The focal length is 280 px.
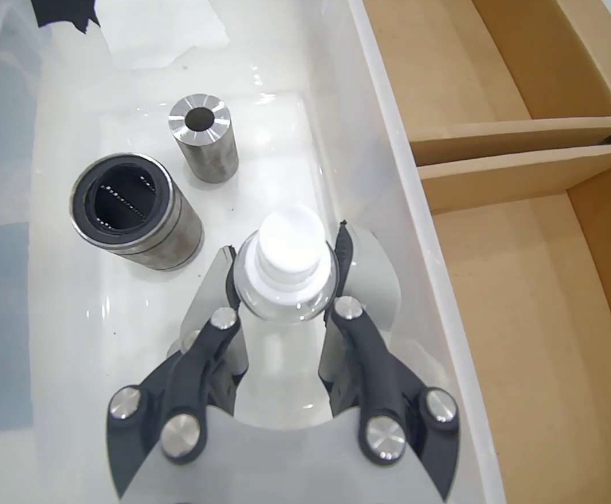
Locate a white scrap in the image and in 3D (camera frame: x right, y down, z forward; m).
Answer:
[157, 24], at (-0.092, -0.142, 0.155)

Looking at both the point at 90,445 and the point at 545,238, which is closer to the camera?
the point at 90,445

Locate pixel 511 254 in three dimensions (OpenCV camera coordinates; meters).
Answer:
(0.166, 0.002, 0.219)

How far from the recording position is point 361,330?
83 millimetres

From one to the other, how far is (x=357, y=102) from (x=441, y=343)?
127 mm

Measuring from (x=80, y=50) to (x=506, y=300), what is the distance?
0.348 m

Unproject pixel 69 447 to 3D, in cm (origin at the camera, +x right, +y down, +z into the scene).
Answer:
(-15.1, 12.5, 15.8)

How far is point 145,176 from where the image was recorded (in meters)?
0.140

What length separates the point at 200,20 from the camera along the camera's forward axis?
0.160 metres

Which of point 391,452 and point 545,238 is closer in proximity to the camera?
point 391,452

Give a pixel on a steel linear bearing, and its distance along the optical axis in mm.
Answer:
(136,212), 171 mm

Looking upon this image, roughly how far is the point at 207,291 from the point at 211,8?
0.569 ft

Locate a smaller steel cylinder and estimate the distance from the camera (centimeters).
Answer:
(206, 136), 16.1 centimeters

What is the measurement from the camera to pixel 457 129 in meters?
0.163

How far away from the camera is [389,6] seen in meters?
0.265

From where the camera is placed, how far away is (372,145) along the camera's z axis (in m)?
0.137

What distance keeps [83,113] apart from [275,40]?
6.39 inches

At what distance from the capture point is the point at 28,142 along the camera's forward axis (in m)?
0.151

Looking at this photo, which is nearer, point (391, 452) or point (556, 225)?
point (391, 452)

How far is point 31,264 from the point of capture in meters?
0.175

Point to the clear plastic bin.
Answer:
(397, 145)
